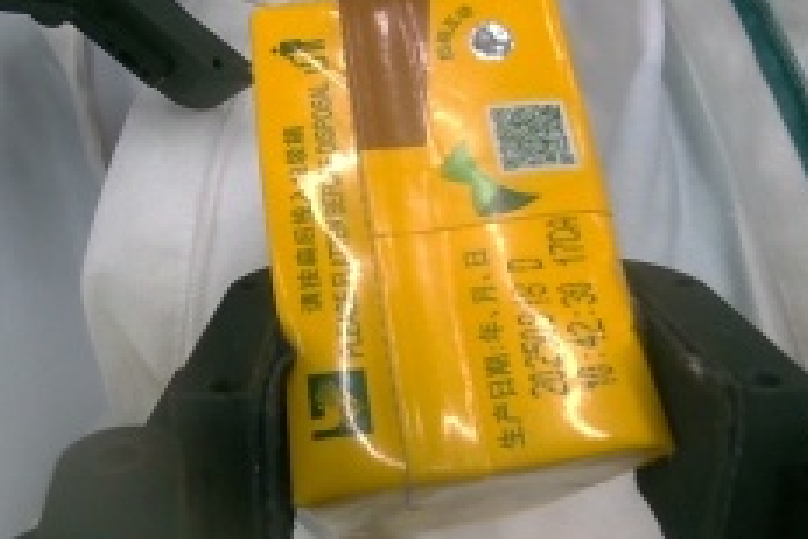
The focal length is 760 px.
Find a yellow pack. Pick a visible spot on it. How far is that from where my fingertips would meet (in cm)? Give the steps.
Where the fingertips would meet: at (450, 320), depth: about 11.2 cm
Yellow pack: at (470, 390), depth: about 7.2 cm
Forward = object depth - fingertip depth = 7.2 - 11.2 = -4.0 cm
Right of the fingertips: about -0.1 cm
Down from the fingertips: about 0.4 cm
Straight-line distance = sqrt(forward^2 + right^2 + down^2) = sqrt((-4.0)^2 + (-0.1)^2 + 0.4^2) = 4.0 cm
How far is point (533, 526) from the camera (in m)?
0.225
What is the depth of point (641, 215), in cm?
19.4
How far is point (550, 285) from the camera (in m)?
0.075
